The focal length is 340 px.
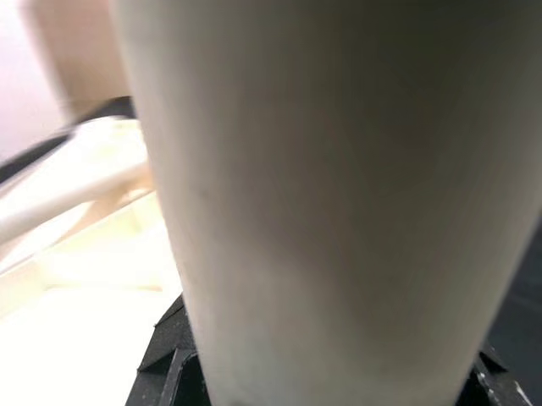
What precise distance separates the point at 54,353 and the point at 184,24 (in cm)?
24.8

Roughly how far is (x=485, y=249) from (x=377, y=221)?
1.8cm

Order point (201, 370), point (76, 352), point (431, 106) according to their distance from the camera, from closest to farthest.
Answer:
point (431, 106)
point (201, 370)
point (76, 352)

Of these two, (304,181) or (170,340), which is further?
(170,340)

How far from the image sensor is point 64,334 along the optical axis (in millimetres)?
231

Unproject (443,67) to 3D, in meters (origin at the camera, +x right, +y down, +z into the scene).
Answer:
(0.022, -0.017, 0.044)

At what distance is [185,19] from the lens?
47 millimetres

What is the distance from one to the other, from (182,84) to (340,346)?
0.163 feet

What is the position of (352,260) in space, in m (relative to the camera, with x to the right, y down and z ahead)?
(0.012, 0.009, 0.051)

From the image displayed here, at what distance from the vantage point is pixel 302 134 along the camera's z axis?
4.7 centimetres

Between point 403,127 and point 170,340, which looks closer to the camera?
point 403,127

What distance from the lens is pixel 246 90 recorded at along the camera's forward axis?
0.046m

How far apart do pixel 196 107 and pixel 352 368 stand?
52 millimetres

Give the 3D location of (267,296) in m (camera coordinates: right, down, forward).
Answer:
(-0.001, 0.016, 0.058)

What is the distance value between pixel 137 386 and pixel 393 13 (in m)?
0.073

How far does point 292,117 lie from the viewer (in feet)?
0.152

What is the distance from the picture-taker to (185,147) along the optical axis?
5.1cm

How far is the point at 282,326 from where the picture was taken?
0.197 ft

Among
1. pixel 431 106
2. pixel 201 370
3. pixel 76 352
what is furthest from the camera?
pixel 76 352

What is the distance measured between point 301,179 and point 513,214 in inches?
1.26

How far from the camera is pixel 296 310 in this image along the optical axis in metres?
0.058

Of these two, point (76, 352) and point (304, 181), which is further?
point (76, 352)

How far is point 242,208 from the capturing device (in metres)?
0.051
